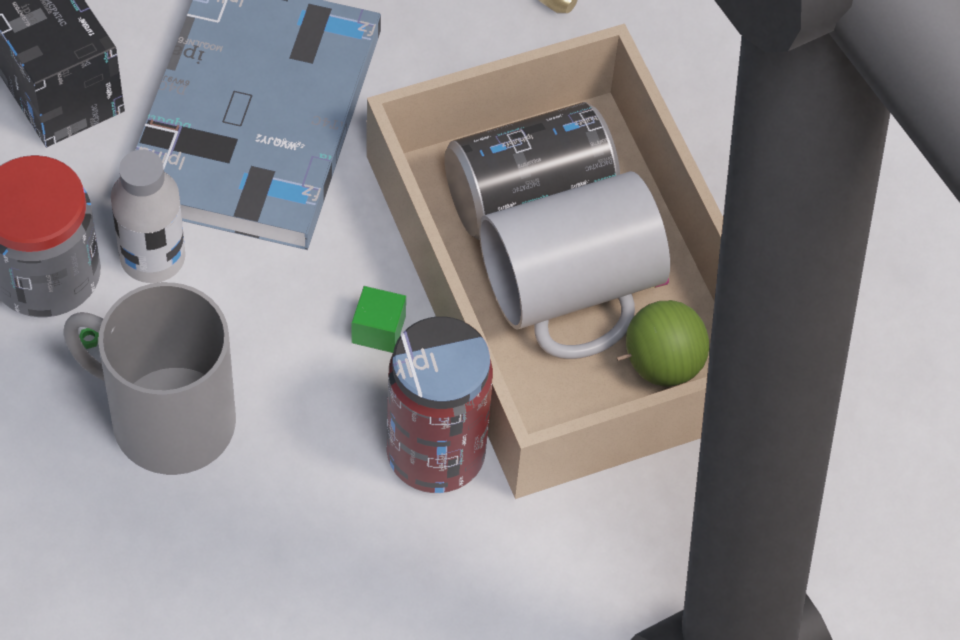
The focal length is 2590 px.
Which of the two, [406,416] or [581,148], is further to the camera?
[581,148]

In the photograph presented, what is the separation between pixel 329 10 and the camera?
6.388ft

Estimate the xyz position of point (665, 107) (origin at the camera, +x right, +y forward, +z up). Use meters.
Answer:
(0.133, 1.851, 0.152)

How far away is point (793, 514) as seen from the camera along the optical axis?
4.612ft

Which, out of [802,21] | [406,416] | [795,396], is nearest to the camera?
[802,21]

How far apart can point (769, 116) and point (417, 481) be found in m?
0.662

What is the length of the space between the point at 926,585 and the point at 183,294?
21.17 inches

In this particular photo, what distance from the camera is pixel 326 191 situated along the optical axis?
1.887 m

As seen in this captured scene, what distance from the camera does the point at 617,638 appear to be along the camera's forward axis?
67.77 inches

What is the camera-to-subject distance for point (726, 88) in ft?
6.410

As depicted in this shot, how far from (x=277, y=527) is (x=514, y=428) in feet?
0.586

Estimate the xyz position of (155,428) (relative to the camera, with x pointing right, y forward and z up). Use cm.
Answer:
(-21.5, 171.2, -7.2)

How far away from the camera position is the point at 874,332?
1.850 m

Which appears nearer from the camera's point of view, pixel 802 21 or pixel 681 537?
pixel 802 21

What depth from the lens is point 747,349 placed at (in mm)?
1287

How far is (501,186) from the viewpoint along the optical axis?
1.818 meters

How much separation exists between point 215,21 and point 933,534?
2.137ft
